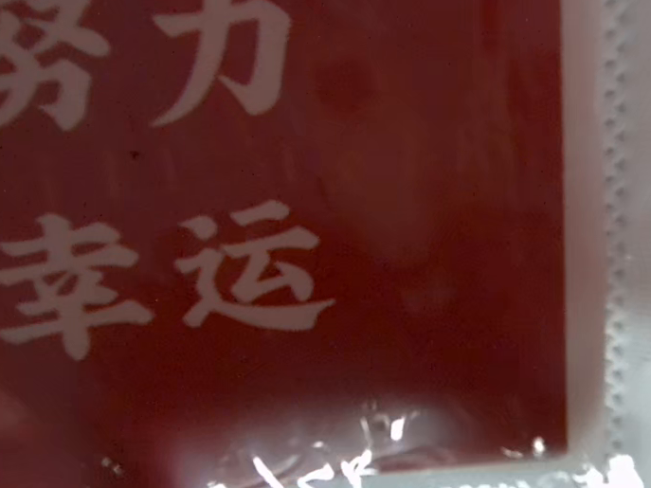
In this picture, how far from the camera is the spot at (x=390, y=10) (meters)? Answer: That's 0.107 meters.
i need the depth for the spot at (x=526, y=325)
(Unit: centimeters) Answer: Depth: 12.1 centimeters.
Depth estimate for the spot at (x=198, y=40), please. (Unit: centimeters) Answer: Depth: 10.9 centimeters.
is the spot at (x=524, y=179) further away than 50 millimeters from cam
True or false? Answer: True.
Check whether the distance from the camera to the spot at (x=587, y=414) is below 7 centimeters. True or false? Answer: False.
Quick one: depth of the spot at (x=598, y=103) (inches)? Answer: Its depth is about 4.3 inches.
